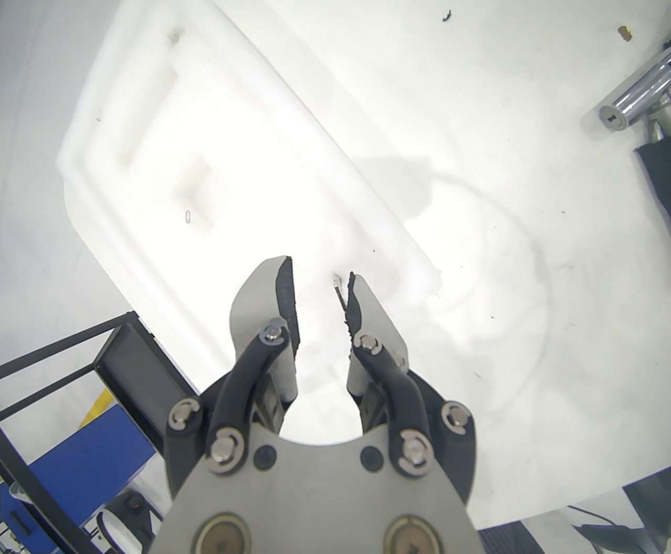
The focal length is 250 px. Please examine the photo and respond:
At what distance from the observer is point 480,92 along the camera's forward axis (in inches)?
5.60

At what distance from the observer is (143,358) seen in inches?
26.78

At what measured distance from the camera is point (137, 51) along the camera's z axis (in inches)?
6.49

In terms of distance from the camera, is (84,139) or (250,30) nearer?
(250,30)

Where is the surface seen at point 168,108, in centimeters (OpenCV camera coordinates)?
(-11.0, -12.4, 17.2)

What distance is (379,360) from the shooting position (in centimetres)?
8.4

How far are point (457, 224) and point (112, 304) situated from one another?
61.22 inches

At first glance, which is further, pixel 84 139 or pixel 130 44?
pixel 84 139

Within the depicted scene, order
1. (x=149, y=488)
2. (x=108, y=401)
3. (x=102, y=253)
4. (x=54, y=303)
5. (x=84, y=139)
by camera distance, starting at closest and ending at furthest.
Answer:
(x=84, y=139) < (x=102, y=253) < (x=54, y=303) < (x=108, y=401) < (x=149, y=488)

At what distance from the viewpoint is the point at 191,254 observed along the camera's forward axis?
0.20 meters

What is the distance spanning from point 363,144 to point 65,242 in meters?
1.72

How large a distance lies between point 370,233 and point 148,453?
217.1cm

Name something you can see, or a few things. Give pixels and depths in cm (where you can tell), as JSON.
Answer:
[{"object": "tiny ring", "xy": [187, 215]}, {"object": "white foam tray", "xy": [158, 104], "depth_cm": 17.4}]

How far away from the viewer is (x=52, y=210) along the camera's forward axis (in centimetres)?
120.2

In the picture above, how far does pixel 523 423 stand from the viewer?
0.19m

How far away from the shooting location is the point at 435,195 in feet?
0.54

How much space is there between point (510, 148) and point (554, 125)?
2.6 cm

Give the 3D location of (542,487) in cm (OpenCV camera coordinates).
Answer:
(19.1, 17.7, 19.3)
